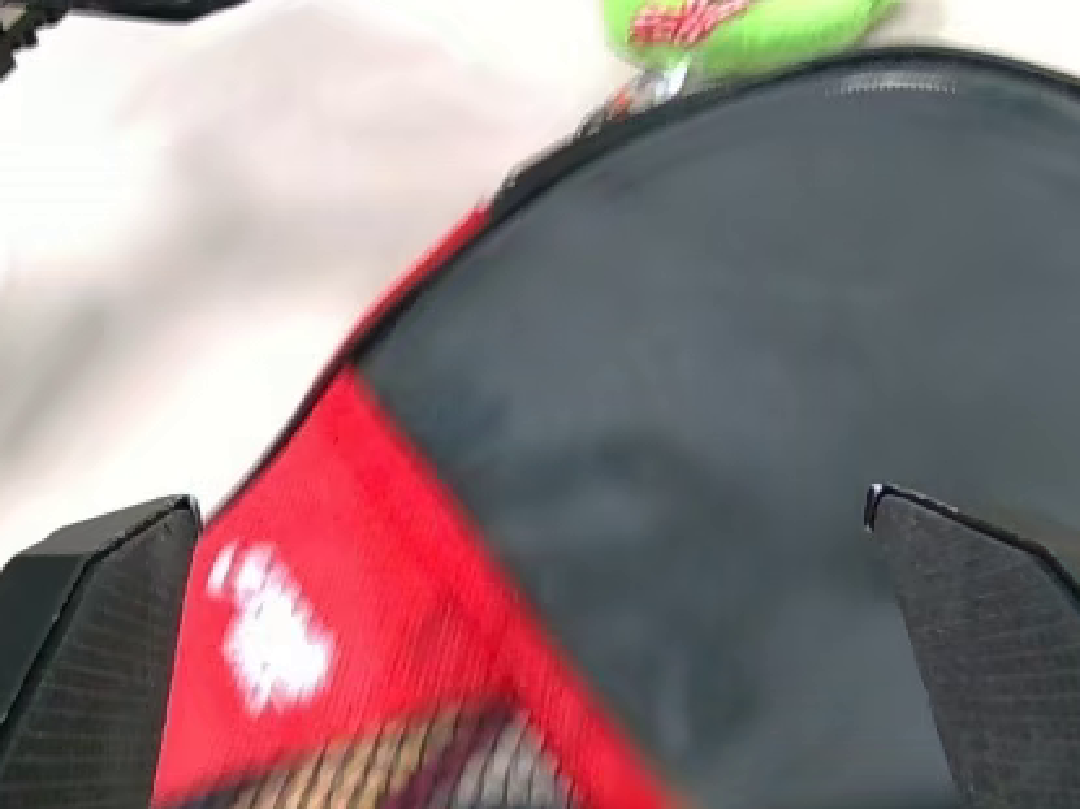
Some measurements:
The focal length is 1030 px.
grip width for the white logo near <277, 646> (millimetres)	17
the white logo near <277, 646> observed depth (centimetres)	19.1
